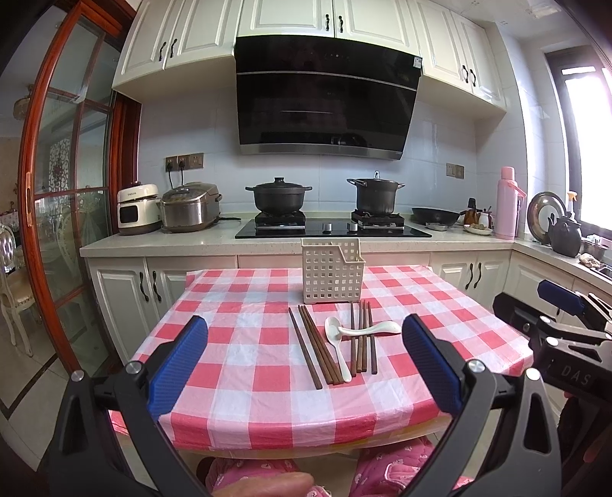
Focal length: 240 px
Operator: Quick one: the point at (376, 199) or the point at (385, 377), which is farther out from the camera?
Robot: the point at (376, 199)
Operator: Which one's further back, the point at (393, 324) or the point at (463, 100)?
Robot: the point at (463, 100)
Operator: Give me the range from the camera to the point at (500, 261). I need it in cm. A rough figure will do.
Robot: approximately 91 centimetres
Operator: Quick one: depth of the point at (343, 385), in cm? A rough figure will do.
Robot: approximately 31 centimetres
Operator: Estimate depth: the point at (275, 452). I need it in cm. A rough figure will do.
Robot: approximately 24 centimetres
